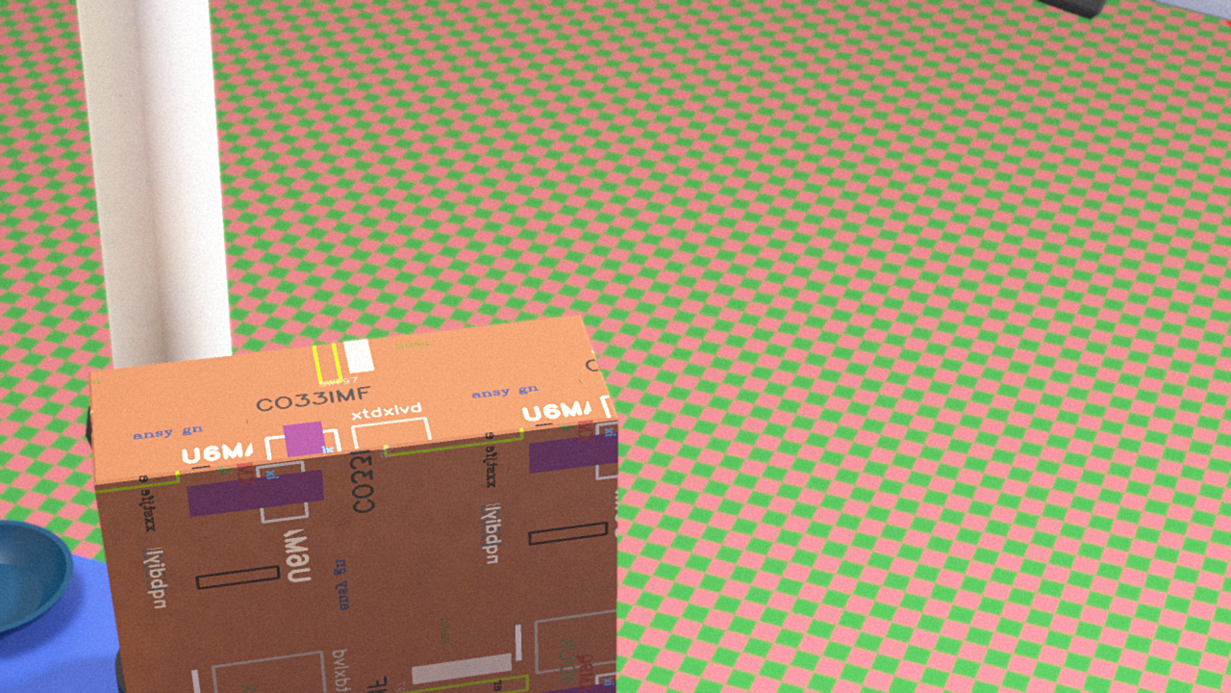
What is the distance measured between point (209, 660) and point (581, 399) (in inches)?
5.99

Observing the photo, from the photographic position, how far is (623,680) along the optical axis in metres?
1.936

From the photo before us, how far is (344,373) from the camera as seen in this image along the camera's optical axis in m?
0.761

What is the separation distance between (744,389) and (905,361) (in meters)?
0.173

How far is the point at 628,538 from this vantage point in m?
2.091

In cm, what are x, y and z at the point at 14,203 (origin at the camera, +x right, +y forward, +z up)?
(-67.5, 257.2, 16.1)

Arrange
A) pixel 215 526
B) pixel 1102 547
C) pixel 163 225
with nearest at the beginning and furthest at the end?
pixel 215 526, pixel 163 225, pixel 1102 547

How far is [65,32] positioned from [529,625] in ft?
7.526

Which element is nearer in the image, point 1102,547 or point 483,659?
point 483,659

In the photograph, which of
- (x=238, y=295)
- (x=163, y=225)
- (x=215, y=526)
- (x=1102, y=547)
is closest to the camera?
(x=215, y=526)

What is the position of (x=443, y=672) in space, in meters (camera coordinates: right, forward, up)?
(-0.059, 0.787, -0.112)

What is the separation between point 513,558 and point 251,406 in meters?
0.101

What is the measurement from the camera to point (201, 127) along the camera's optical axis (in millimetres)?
771

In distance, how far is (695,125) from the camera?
2728 mm

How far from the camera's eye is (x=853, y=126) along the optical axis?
2729 millimetres

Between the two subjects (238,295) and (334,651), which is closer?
(334,651)

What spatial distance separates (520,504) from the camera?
75.3cm

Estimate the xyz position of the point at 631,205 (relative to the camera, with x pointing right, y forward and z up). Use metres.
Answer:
(0.018, 2.576, 0.159)

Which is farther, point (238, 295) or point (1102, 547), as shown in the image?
point (238, 295)

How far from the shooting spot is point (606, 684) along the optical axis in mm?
807

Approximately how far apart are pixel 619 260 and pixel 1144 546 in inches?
26.71

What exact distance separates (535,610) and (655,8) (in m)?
2.270

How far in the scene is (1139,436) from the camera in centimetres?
222.4
